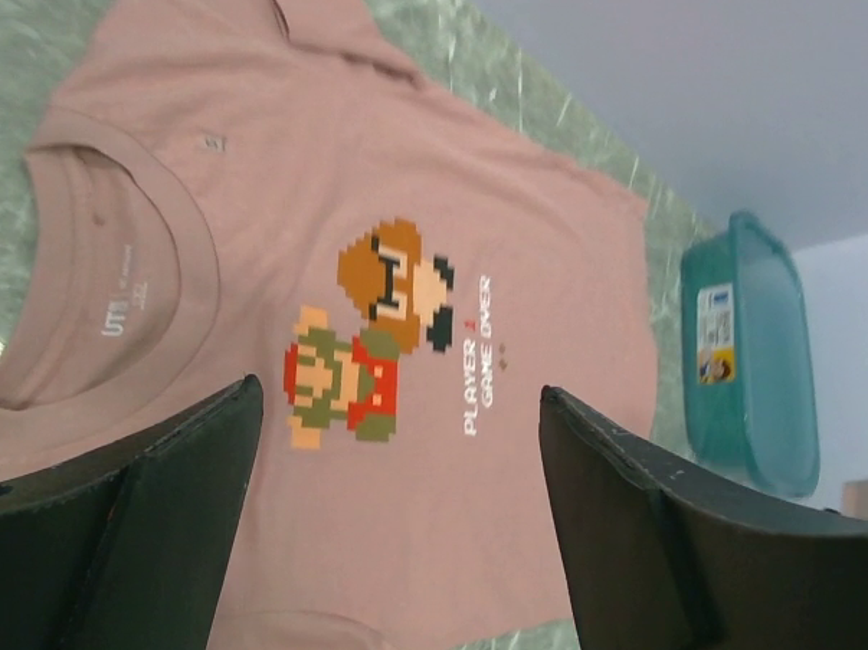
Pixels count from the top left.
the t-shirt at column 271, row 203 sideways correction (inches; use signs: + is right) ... -3.9
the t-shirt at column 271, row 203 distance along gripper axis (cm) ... 22.7
